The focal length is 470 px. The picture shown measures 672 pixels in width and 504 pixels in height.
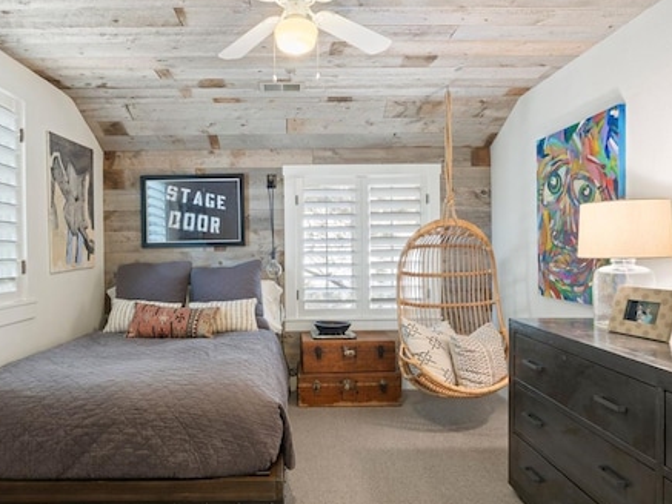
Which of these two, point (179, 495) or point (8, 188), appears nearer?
point (179, 495)

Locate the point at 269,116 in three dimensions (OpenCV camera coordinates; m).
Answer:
(-0.53, -1.07, 3.69)

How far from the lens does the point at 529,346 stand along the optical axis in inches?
90.0

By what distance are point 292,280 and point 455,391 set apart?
5.46 ft

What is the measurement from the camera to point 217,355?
259 cm

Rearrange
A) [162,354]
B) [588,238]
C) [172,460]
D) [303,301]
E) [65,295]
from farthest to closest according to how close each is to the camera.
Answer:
1. [303,301]
2. [65,295]
3. [162,354]
4. [588,238]
5. [172,460]

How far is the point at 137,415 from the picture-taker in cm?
189

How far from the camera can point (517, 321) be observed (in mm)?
2405

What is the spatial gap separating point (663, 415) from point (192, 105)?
3.28 meters

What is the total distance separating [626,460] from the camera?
166 centimetres

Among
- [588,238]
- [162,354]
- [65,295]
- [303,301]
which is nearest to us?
[588,238]

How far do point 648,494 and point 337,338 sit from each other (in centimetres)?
236

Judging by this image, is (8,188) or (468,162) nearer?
(8,188)

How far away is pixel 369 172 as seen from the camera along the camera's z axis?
4.12 meters

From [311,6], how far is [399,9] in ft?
1.61

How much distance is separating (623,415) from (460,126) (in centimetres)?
279

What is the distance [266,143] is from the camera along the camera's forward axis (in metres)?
4.00

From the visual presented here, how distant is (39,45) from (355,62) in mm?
1881

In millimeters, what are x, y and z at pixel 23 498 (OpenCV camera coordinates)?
(-1295, 1023, 1847)

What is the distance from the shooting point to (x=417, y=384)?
3242 mm

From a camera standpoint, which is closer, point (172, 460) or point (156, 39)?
point (172, 460)

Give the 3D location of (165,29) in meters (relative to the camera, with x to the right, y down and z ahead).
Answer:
(-0.94, -1.22, 2.51)

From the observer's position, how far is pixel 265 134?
12.8ft
